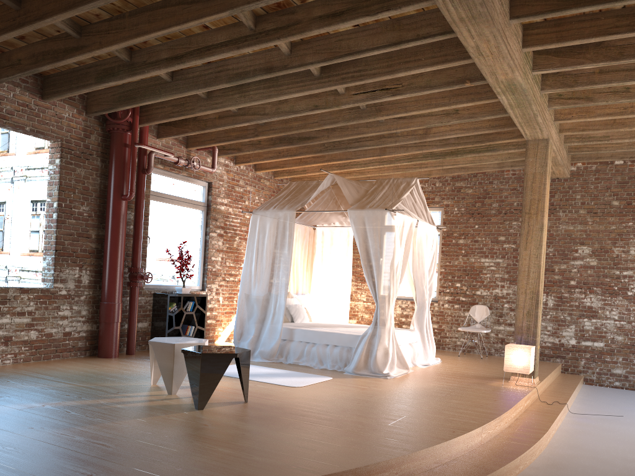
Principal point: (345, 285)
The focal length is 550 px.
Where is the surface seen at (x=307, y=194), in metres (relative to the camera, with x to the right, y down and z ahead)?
(-0.55, -1.34, 8.08)

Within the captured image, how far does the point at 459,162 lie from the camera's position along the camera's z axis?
9.47 meters

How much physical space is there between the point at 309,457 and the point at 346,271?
5.84 meters

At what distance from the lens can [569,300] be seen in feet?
30.2

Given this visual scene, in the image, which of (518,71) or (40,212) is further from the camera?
(40,212)

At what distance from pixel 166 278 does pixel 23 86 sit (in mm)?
3208

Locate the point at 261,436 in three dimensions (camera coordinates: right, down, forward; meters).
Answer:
(-0.60, 1.10, 3.98)

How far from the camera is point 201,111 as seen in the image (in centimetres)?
681

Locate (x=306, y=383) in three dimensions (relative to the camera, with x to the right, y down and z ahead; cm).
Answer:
(-42, 109, 606)

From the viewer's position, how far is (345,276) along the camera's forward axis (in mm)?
9257

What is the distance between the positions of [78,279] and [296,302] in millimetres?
3152

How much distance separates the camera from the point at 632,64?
5646 mm

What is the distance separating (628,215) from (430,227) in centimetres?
337

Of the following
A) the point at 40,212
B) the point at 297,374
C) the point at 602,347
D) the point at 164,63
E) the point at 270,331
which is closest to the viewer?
the point at 164,63

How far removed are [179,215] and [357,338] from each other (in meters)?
3.59

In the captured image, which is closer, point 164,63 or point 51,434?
point 51,434

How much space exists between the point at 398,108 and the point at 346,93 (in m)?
0.73

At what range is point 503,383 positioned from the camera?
6892 mm

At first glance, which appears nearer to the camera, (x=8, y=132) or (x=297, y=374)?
(x=297, y=374)

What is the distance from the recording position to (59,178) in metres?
6.66

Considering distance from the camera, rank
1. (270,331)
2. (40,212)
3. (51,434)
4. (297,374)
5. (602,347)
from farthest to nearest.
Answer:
1. (40,212)
2. (602,347)
3. (270,331)
4. (297,374)
5. (51,434)

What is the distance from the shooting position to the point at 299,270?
359 inches

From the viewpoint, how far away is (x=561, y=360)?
9227 millimetres
